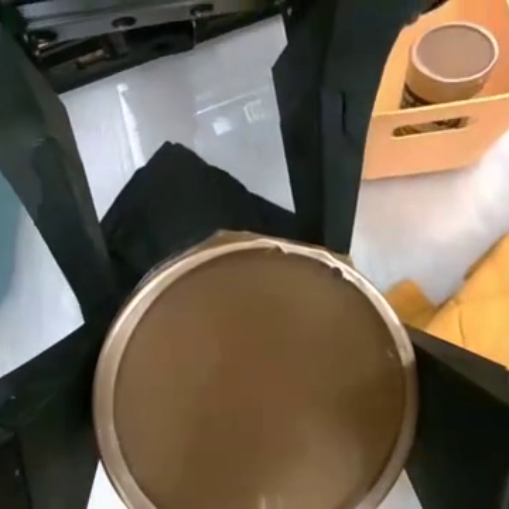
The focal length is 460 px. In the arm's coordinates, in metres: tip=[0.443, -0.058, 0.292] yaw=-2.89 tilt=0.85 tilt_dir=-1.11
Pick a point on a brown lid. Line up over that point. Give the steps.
Brown lid: pixel (253, 382)
Where the gripper would land: (244, 334)
Offset right in the image ≈ 0.004 m
Offset up in the image ≈ -0.014 m
Image right, in the arm's axes = (cos(yaw), sin(yaw)) = (cos(-2.89), sin(-2.89)) = (-0.969, -0.249)
Image up, in the arm's axes = (-sin(yaw), cos(yaw)) = (0.249, -0.969)
Move = offset right × image right + offset up × image up = 0.004 × (-0.969, -0.249) + (-0.014) × (0.249, -0.969) = (-0.007, 0.013) m
New position = tip + move = (0.443, -0.058) + (-0.007, 0.013) = (0.436, -0.045) m
Distance to move = √((-0.007)² + 0.013²) = 0.015 m
Already lined up (within 0.02 m)? 0.015 < 0.02, so yes
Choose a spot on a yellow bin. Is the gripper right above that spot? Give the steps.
Yellow bin: pixel (450, 120)
Where the gripper would land: (244, 334)
Offset right in the image ≈ 0.138 m
Offset up in the image ≈ 0.221 m
Image right, in the arm's axes = (cos(yaw), sin(yaw)) = (cos(-2.89), sin(-2.89)) = (-0.969, -0.249)
Image up, in the arm's axes = (-sin(yaw), cos(yaw)) = (0.249, -0.969)
Move = offset right × image right + offset up × image up = 0.138 × (-0.969, -0.249) + 0.221 × (0.249, -0.969) = (-0.079, -0.249) m
New position = tip + move = (0.443, -0.058) + (-0.079, -0.249) = (0.364, -0.307) m
Distance to move = √((-0.079)² + (-0.249)²) = 0.261 m
Lined up (within 0.02 m)? 0.261 ≥ 0.02, so no
